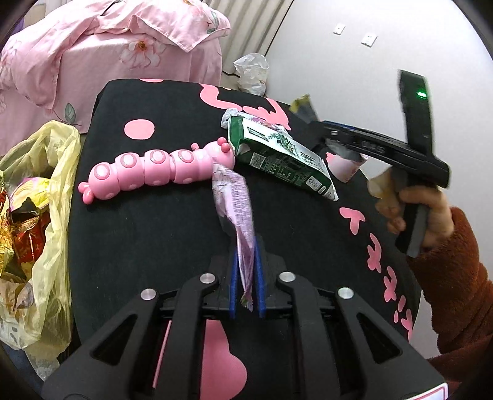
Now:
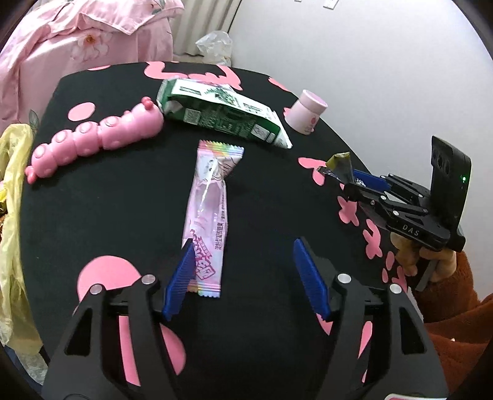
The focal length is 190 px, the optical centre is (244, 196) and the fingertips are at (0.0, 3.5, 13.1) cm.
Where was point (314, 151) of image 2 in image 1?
[353, 202]
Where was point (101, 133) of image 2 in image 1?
[174, 166]
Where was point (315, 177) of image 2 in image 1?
[351, 227]
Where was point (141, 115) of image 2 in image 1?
[216, 156]
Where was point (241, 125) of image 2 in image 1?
[298, 174]
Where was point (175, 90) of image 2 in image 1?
[246, 132]
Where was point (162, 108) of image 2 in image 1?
[235, 151]
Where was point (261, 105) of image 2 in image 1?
[313, 154]
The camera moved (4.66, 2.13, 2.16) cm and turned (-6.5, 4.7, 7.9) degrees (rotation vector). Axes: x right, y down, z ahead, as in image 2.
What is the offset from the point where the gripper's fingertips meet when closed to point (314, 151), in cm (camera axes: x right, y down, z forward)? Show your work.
Match in image 1: (353, 202)
Lens distortion: too large to triangulate
Estimated depth ≈ 28.5 cm
Right of the camera ≈ 11.3 cm
Down from the camera ≈ -7.4 cm
Offset = (right, down, depth) - fingertips = (11.3, -7.4, 28.5) - (0.0, 3.5, 13.1) = (11.3, -10.9, 15.4) cm
Between the fingers? no
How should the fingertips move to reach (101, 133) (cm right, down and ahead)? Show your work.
Match in image 1: (174, 166)
Lens distortion: too large to triangulate
Estimated depth ≈ 12.0 cm
Right of the camera ≈ -12.1 cm
Down from the camera ≈ -5.4 cm
Offset = (right, down, depth) - fingertips = (-12.1, -5.4, 12.0) - (0.0, 3.5, 13.1) = (-12.1, -8.9, -1.1) cm
Between the fingers? no
